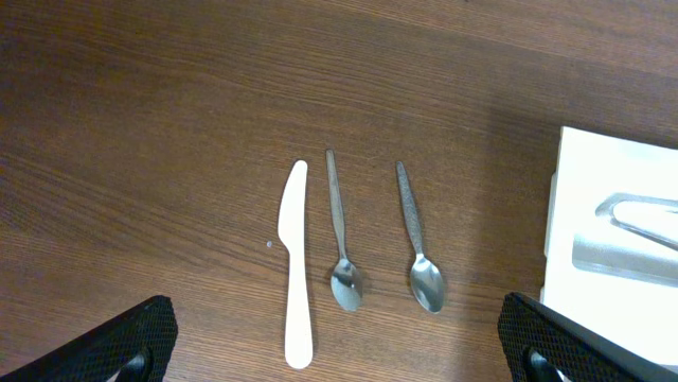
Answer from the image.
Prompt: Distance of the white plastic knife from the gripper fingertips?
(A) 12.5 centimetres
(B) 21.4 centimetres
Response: B

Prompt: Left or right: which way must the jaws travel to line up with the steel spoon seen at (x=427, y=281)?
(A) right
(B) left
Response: A

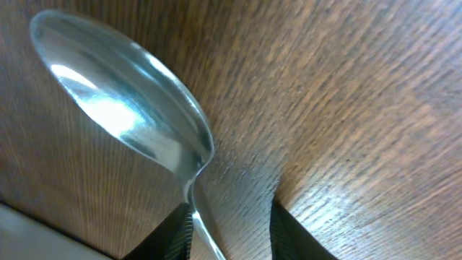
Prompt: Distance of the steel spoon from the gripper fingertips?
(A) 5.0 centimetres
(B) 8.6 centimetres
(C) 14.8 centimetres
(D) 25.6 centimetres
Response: A

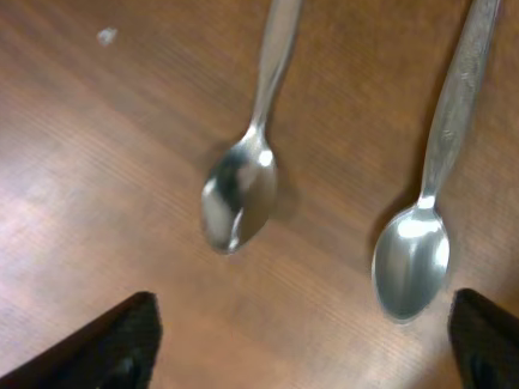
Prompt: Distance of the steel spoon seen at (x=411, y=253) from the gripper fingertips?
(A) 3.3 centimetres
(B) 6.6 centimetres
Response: B

